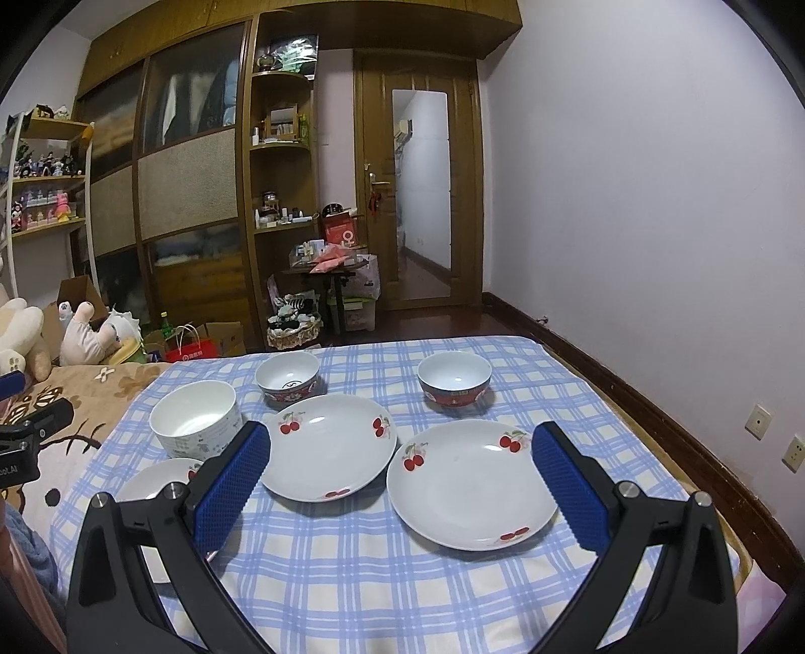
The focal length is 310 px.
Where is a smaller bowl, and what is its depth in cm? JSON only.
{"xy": [457, 378], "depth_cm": 47.8}
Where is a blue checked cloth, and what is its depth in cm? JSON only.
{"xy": [328, 577], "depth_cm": 21.3}
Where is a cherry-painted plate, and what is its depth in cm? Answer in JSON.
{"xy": [465, 484], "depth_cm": 31.3}
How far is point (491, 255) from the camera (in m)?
2.24
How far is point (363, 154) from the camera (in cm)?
182.6
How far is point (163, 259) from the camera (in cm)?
134.9
